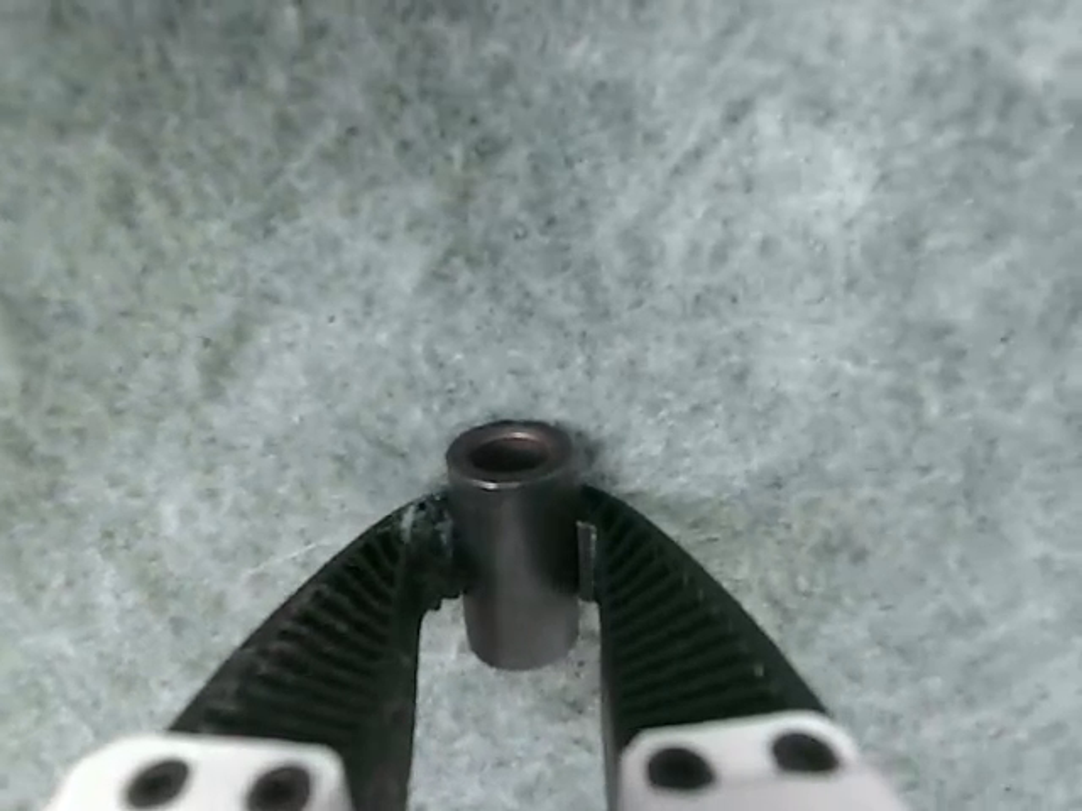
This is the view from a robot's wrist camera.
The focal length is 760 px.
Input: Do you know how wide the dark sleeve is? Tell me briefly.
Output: Roughly 17 millimeters.
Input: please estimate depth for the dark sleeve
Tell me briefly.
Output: 107 millimeters from the camera.
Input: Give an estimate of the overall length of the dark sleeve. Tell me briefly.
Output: Around 39 millimeters long.
